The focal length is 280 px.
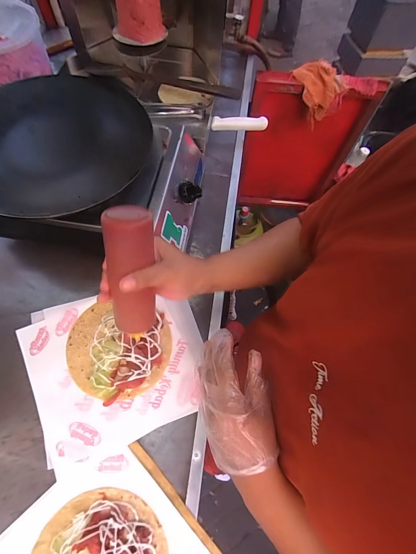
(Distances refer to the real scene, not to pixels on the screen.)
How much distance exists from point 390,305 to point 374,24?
1.16 metres

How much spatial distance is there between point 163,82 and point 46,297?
602mm

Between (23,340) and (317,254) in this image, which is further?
(23,340)

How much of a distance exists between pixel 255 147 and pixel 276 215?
53.0cm

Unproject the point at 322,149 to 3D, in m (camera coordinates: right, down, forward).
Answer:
(0.520, -0.579, 1.255)

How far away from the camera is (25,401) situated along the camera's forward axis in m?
0.45

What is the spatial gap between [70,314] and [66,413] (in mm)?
162

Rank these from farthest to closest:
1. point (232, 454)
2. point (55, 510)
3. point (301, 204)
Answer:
1. point (301, 204)
2. point (55, 510)
3. point (232, 454)

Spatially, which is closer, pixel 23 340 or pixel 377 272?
pixel 377 272

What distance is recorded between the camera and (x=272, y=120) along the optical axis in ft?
3.51

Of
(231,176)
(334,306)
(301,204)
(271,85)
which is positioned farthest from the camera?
(301,204)

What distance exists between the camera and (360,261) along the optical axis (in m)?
0.24

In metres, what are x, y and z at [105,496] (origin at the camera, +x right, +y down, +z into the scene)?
(-0.147, 0.314, 0.397)

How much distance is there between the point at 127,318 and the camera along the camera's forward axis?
1.230 feet

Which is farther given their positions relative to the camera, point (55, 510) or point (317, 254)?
point (55, 510)

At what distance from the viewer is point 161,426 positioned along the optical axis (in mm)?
437

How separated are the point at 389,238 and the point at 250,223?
1.46 m

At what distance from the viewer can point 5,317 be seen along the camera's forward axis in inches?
19.68

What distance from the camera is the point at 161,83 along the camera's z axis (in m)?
0.74

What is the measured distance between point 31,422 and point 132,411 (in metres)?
0.16

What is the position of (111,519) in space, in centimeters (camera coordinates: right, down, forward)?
(-13.3, 33.4, 38.1)

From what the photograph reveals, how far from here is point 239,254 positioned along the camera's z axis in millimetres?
433

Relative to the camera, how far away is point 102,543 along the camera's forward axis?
36.4cm
